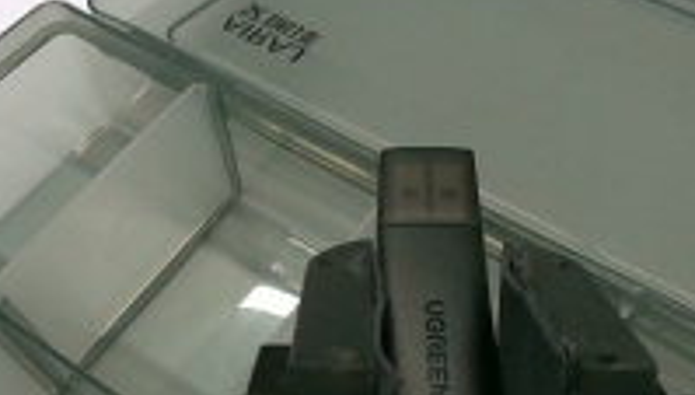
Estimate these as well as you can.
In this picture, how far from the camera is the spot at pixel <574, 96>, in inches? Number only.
8.3

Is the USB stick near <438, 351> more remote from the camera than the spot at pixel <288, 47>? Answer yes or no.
No

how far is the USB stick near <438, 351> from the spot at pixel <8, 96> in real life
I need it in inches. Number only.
5.2

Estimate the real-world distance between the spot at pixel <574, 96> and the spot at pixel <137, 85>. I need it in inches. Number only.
4.6

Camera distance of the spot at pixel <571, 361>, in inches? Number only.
2.7

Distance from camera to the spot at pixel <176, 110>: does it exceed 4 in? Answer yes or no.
Yes

